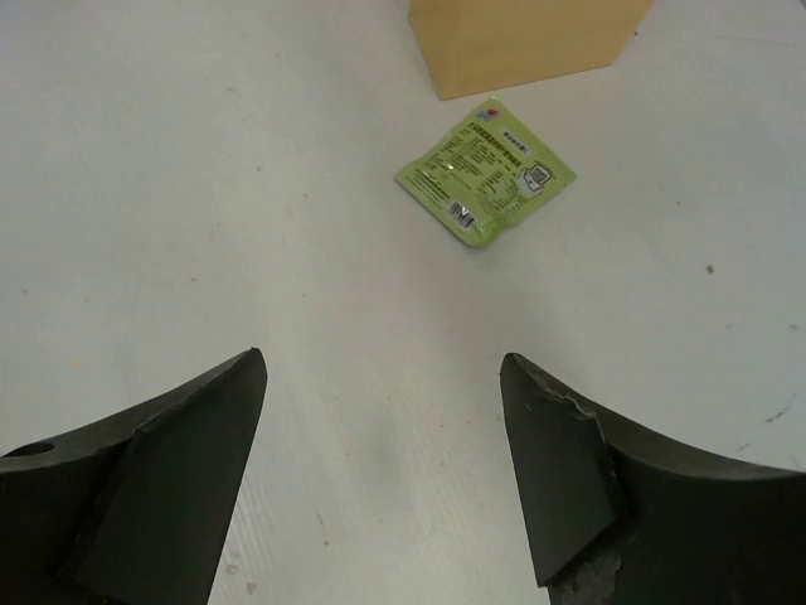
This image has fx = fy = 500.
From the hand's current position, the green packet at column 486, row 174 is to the right.
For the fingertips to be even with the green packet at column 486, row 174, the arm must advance 21.5 centimetres.
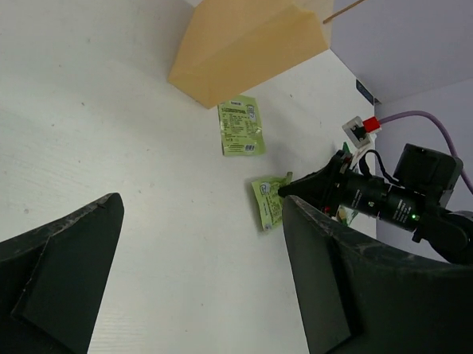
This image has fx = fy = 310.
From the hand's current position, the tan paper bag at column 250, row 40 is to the right.
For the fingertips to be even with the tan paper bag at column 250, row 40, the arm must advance 24.3 centimetres.
